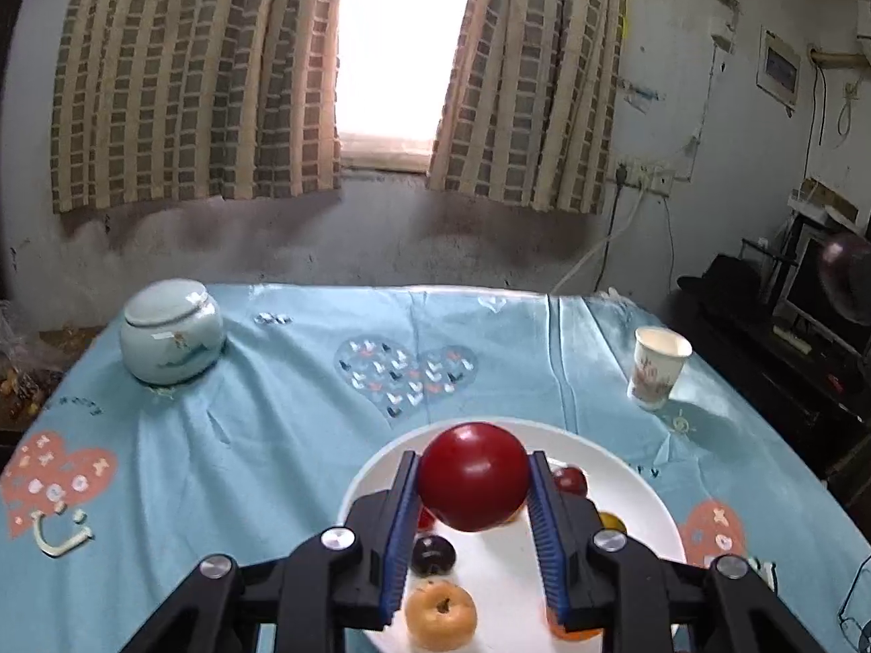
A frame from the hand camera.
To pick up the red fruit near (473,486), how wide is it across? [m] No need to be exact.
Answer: 0.03
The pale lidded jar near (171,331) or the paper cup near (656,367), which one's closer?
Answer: pale lidded jar
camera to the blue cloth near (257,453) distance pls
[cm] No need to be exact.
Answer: 33
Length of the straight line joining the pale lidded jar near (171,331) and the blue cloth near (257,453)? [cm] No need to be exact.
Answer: 17
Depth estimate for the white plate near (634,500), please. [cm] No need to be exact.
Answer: 32
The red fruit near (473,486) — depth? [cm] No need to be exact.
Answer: 10
